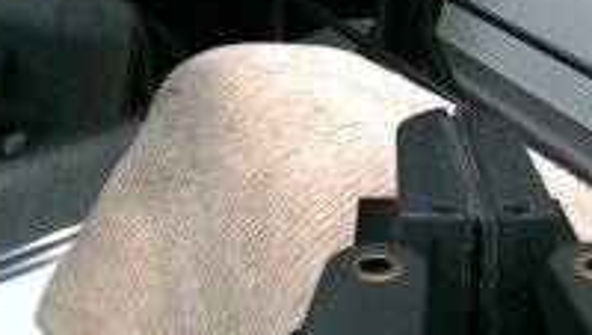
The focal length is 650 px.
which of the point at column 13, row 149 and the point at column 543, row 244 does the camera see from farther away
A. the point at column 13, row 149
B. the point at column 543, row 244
A
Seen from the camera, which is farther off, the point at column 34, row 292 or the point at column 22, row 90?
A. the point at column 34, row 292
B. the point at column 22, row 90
A
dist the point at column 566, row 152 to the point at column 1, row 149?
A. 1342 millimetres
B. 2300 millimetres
A
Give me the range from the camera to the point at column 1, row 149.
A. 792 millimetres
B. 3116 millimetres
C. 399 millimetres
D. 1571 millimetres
D
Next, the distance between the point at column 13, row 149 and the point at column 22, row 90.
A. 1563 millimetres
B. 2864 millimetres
A
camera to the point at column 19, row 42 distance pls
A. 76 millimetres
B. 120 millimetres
B
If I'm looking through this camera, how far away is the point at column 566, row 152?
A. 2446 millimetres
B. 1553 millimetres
B
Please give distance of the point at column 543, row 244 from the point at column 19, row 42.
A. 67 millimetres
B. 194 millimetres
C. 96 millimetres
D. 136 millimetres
C
